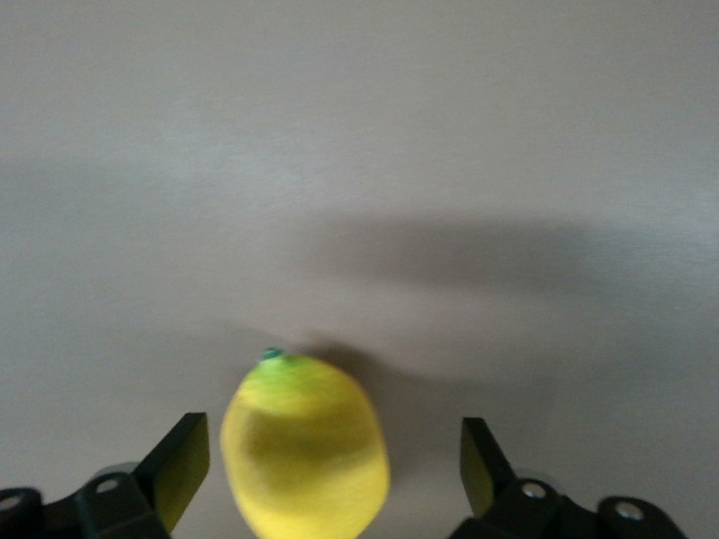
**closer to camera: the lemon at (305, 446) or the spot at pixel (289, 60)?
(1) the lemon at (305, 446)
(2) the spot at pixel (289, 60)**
1

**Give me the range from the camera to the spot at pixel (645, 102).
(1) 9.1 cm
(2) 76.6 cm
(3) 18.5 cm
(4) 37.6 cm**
3

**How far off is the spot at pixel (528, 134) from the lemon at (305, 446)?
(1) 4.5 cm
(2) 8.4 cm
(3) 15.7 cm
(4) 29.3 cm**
3

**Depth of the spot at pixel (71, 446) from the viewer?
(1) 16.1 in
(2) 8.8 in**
2

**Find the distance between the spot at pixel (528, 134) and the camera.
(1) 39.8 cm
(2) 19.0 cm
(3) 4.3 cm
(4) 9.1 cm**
2

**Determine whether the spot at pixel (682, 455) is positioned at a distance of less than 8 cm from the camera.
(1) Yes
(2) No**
2

